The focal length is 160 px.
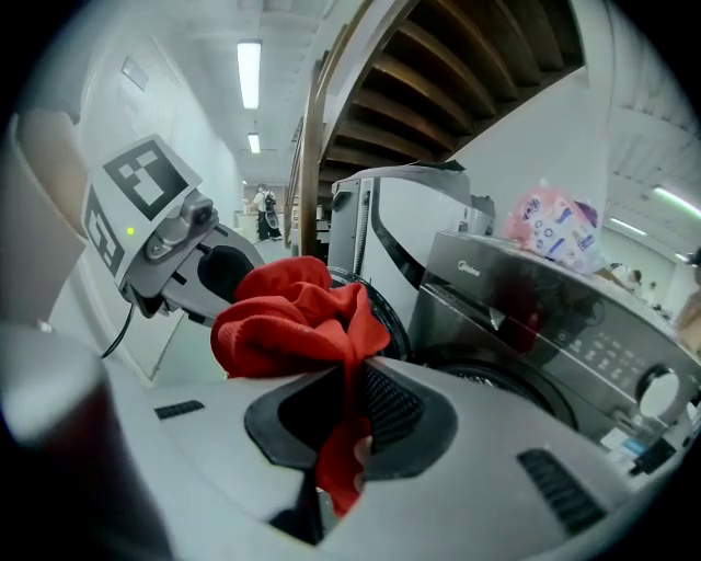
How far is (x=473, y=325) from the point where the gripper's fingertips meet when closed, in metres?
0.272

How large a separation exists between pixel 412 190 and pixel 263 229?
4.094 metres

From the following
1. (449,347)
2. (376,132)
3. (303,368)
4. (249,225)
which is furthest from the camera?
(249,225)

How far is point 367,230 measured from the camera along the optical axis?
68.4 centimetres

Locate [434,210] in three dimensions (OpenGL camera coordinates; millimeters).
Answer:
(267, 227, -518)

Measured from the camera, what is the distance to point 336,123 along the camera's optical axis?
0.923m

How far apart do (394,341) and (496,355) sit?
221 millimetres

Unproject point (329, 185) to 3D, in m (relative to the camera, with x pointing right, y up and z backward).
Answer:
(-0.305, 1.003, -1.674)

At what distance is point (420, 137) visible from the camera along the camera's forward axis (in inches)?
46.85

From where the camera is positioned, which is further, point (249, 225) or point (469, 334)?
point (249, 225)

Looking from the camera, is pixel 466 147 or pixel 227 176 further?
pixel 227 176

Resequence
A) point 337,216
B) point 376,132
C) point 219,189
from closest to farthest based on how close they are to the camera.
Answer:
point 337,216 < point 376,132 < point 219,189

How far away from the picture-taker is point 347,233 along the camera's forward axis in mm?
792

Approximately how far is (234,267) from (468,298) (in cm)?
35.5

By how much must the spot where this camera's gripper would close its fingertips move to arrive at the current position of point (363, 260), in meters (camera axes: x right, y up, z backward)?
(0.035, 0.126, -0.625)

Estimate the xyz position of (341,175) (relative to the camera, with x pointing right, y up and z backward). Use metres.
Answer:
(-0.162, 1.045, -1.553)

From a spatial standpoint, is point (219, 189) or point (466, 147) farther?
point (219, 189)

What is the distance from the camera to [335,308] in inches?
4.80

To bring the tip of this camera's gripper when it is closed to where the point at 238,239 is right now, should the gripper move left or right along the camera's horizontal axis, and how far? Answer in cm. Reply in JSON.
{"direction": "left", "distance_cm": 11.6}

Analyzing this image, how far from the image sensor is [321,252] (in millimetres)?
1780

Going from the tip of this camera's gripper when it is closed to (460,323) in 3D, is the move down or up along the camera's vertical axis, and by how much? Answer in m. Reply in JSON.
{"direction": "down", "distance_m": 0.039}

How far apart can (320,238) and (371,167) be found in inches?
35.87

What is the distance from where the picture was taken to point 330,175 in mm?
1508

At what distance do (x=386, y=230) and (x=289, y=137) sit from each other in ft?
12.492

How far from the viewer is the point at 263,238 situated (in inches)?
147.51

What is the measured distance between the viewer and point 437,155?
1.445 meters

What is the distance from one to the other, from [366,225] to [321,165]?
1.082m
